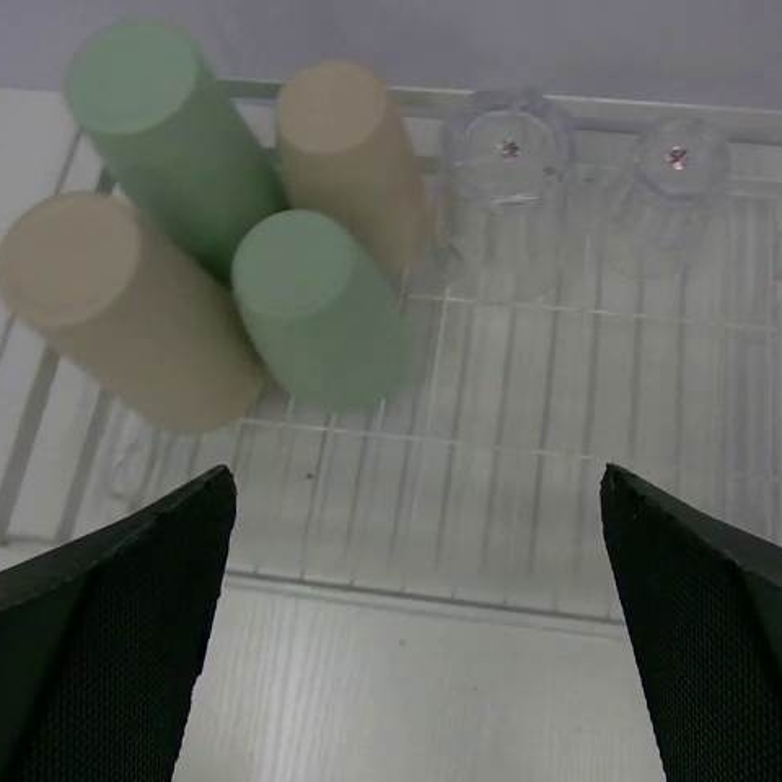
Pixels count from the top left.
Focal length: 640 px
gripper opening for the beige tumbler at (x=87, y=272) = 6.5 cm
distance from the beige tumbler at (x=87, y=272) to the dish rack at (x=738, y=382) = 36.1 cm
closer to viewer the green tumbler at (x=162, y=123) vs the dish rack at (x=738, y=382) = the green tumbler
